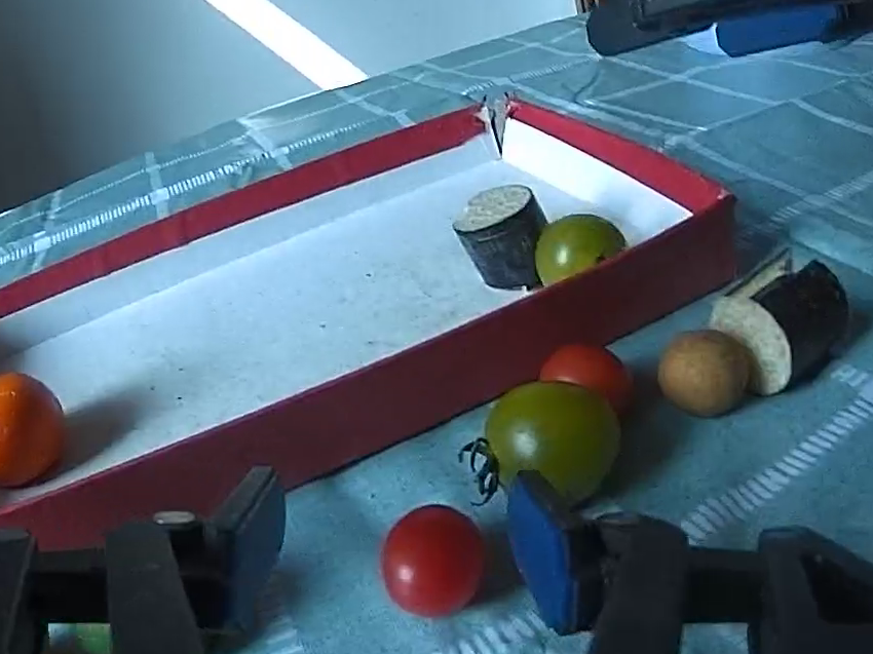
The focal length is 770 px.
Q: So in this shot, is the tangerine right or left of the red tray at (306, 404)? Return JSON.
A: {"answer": "left"}
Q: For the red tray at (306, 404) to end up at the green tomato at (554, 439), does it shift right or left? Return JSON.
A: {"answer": "right"}
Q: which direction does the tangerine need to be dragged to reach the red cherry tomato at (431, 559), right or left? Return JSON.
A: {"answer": "right"}
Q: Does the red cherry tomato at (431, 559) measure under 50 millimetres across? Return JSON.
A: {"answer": true}
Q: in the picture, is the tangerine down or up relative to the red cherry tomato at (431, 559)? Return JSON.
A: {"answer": "up"}
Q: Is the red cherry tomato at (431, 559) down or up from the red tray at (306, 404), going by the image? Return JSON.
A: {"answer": "down"}
